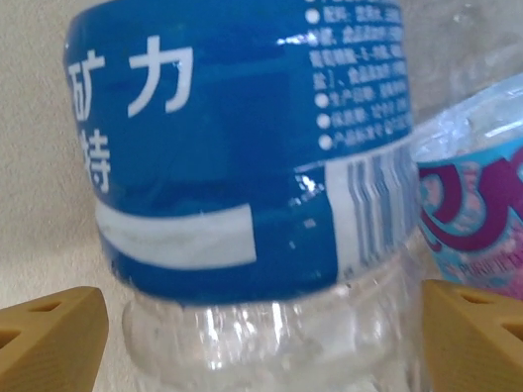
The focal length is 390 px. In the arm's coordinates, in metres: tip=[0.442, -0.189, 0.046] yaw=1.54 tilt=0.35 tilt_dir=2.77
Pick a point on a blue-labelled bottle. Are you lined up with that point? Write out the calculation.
Blue-labelled bottle: at (238, 142)
Where the gripper would land: (246, 261)
Error right in the picture ≈ -0.007 m
Error up in the picture ≈ 0.041 m
Picture right, in the arm's axes = (cos(yaw), sin(yaw)) = (cos(1.54), sin(1.54)) = (0.031, 1.000)
Picture up, in the arm's axes = (-sin(yaw), cos(yaw)) = (-1.000, 0.031)
Move = error right × picture right + error up × picture up = -0.007 × (0.031, 1.000) + 0.041 × (-1.000, 0.031) = (-0.041, -0.006) m
Target = tip + move = (0.442, -0.189) + (-0.041, -0.006) = (0.401, -0.195) m
Distance to move = √((-0.041)² + (-0.006)²) = 0.041 m
Lined up (within 0.02 m)? 0.041 ≥ 0.02, so no
